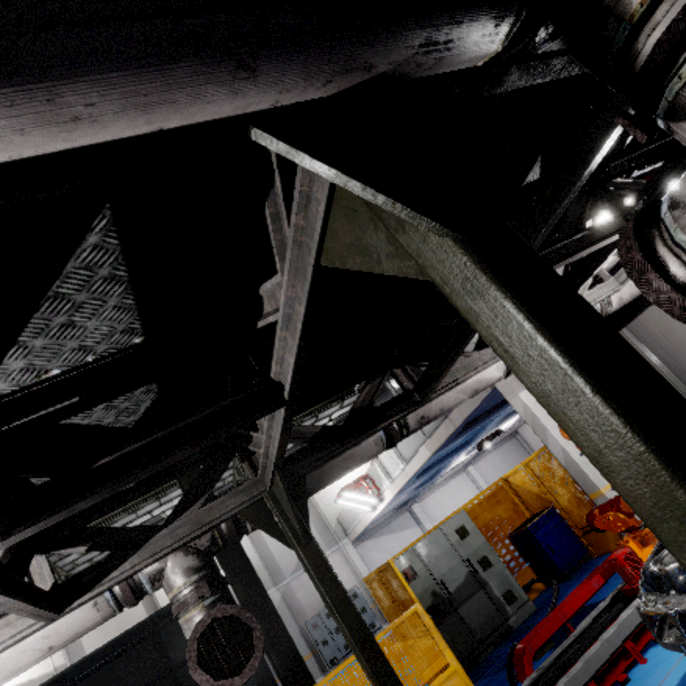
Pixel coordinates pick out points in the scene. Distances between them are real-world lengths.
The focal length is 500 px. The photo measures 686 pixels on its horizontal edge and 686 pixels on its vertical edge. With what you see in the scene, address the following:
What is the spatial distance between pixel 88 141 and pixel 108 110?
0.11 m

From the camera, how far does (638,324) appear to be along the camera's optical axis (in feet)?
37.3

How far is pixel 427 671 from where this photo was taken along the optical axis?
24.0 feet

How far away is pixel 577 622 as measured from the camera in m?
7.32

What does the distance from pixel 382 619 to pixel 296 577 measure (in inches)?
170

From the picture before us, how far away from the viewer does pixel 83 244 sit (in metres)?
2.39

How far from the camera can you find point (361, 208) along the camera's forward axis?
1.74 metres

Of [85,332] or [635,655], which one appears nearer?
[85,332]

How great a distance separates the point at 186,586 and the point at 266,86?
4.40 meters

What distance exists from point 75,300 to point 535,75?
2.40 metres

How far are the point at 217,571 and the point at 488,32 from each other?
466cm

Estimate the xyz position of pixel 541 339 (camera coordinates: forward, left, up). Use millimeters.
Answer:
(1191, -474, 6)

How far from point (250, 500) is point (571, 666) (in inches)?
162

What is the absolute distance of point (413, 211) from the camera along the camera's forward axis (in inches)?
52.1

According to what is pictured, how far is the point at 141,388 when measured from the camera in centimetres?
363

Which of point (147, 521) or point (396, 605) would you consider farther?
point (147, 521)

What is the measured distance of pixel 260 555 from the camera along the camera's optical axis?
22822 mm

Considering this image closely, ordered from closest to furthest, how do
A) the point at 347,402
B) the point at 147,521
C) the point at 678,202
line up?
the point at 678,202 → the point at 147,521 → the point at 347,402

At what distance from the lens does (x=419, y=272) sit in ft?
5.29

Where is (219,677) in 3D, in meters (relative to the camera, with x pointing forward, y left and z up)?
(3.78, 0.95, -2.57)

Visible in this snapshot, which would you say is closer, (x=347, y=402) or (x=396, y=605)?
(x=396, y=605)

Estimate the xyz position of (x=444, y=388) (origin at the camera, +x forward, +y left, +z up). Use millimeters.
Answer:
(5850, -1192, -542)

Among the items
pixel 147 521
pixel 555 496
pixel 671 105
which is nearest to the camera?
pixel 671 105
